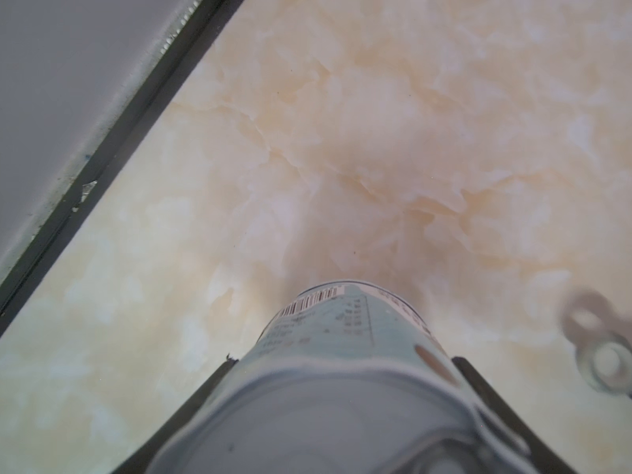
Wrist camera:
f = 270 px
Which one is closer to the lens, the point at (115, 55) or the point at (509, 189), in this image? Reply in plain English.
=> The point at (509, 189) is the nearer one.
Estimate the distance that separates the point at (598, 243) and the point at (53, 276). Reply in plain English.
=> Approximately 26.1 cm.
Along the viewing direction, how far away is the point at (53, 276)? Reply in plain English.
=> Somewhere near 14.4 cm.
